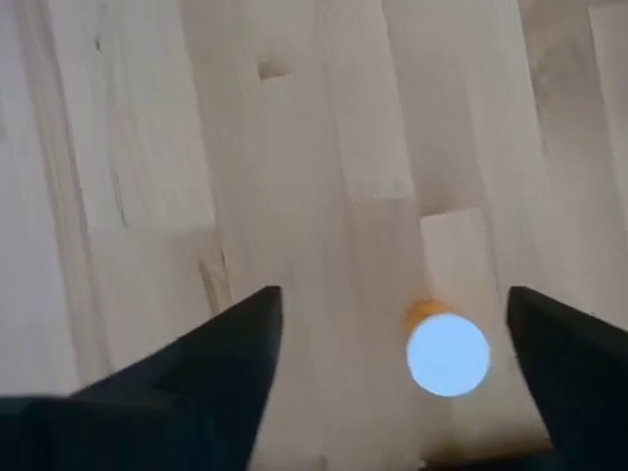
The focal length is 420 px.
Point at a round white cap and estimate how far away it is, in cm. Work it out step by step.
Location: (449, 351)
Edge pixels: (418, 325), (478, 385)
Apparent size = √((478 - 418)² + (385 - 325)²) = 85 px
Actual size ≈ 4.5 cm
Depth = focal length × actual size / apparent size = 420 × 4.5 / 85 = 22.2 cm
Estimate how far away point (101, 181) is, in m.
0.300
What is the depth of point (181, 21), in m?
0.298
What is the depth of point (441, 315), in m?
0.230
